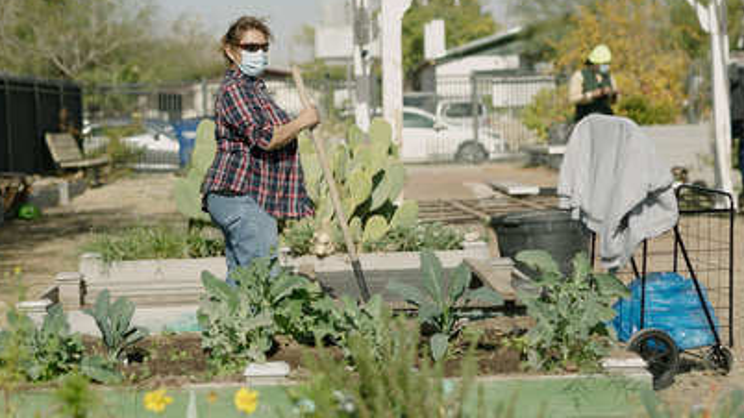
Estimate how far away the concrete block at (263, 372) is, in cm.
372.9
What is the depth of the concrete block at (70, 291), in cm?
615.6
